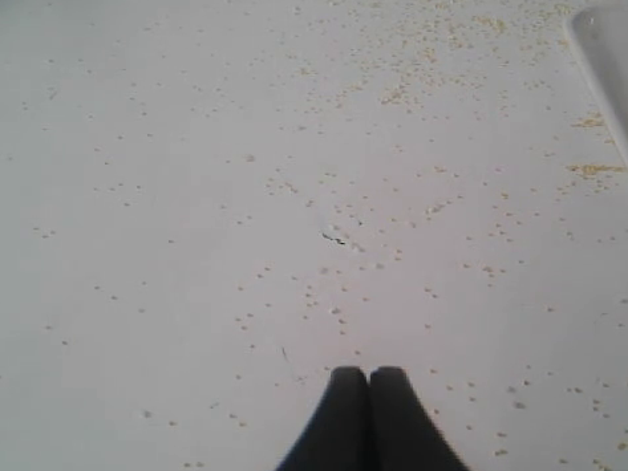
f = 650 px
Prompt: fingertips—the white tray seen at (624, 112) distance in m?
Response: 0.307

